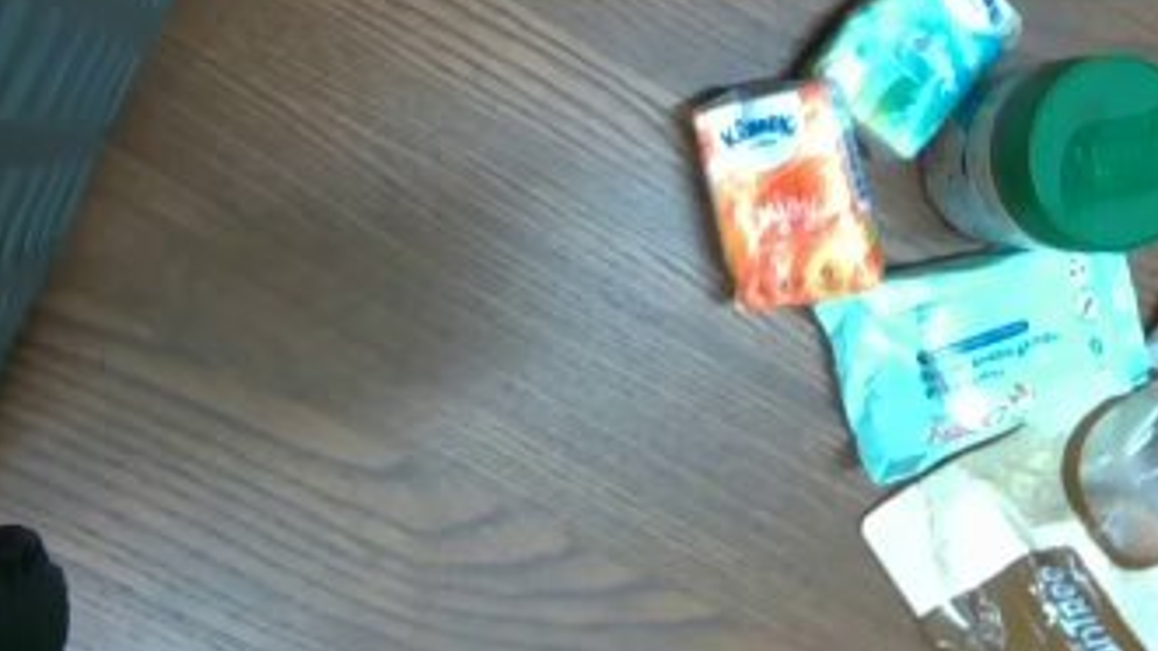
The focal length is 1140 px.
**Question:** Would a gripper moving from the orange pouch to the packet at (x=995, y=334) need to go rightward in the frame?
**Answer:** yes

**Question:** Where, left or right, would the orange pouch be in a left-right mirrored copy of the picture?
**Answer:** left

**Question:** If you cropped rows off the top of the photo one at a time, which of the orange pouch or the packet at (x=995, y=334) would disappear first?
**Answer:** the orange pouch

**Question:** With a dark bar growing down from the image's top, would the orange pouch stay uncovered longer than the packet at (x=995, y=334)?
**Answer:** no

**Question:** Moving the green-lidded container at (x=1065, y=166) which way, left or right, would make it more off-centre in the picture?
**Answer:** right

